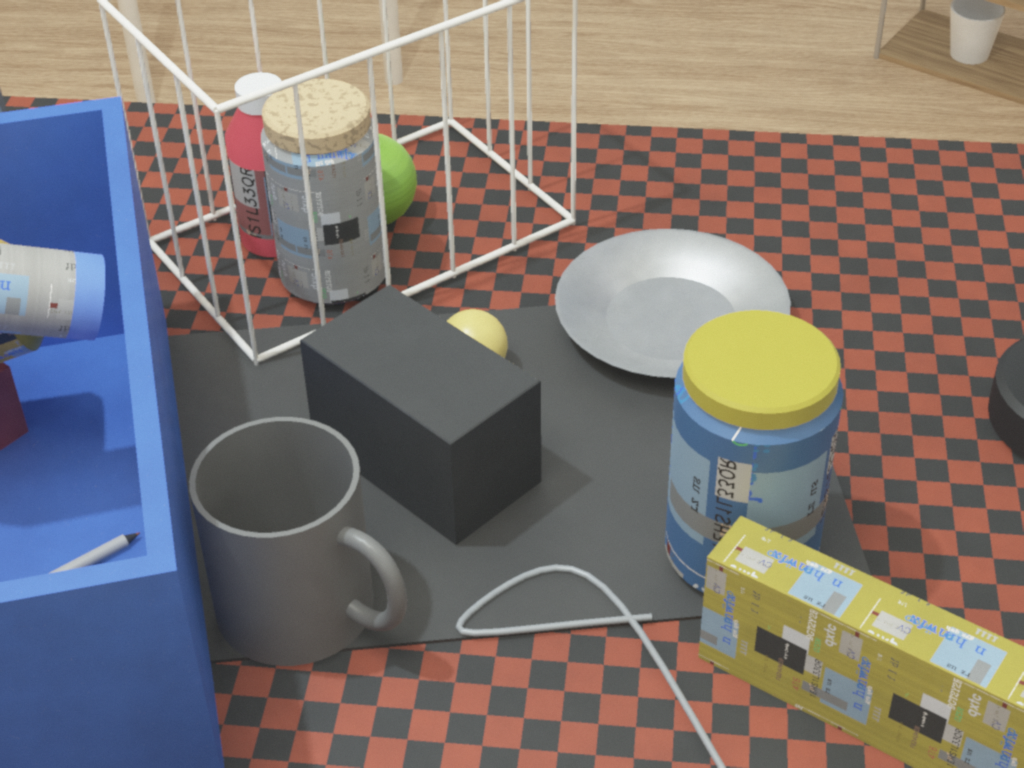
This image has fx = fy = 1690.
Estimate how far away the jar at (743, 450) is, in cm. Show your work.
True span ≈ 8.2 cm
Opposite edges: (671, 446), (833, 457)
Apparent span = √((833 − 671)² + (457 − 446)²) = 162 px
Distance = focal length × true span ÷ apparent span = 1690 × 8.2 ÷ 162 = 85.5 cm
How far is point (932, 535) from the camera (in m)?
0.949
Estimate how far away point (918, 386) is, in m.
1.041
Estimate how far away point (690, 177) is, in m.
1.209
